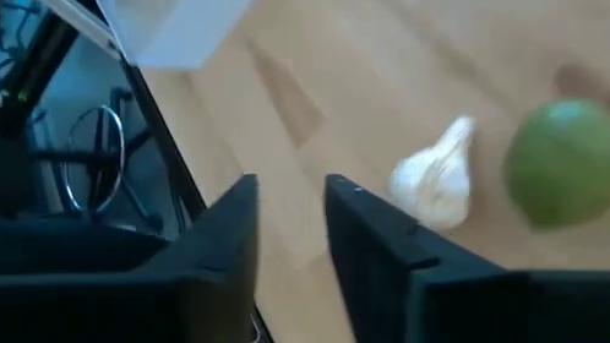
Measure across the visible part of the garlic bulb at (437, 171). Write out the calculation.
Actual size ≈ 3.8 cm
Edges: (394, 168), (470, 174)
Size in pixels = √((470 − 394)² + (174 − 168)²) = 76 px
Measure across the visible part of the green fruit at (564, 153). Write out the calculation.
Actual size ≈ 5.5 cm
Edges: (557, 102), (575, 223)
Size in pixels = √((575 − 557)² + (223 − 102)²) = 122 px
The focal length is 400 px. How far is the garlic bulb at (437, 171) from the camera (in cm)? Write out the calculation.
Distance = focal length × actual size / size in pixels = 400 × 3.8 / 76 = 20.0 cm
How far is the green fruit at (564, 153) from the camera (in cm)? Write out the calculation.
Distance = focal length × actual size / size in pixels = 400 × 5.5 / 122 = 18.0 cm
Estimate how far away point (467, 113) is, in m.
0.23
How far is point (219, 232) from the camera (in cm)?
7.0
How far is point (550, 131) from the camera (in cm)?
17.5
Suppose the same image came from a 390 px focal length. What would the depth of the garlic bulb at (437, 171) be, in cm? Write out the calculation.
Distance = focal length × actual size / size in pixels = 390 × 3.8 / 76 = 19.5 cm
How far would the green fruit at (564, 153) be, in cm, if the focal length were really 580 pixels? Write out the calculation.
Distance = focal length × actual size / size in pixels = 580 × 5.5 / 122 = 26.1 cm
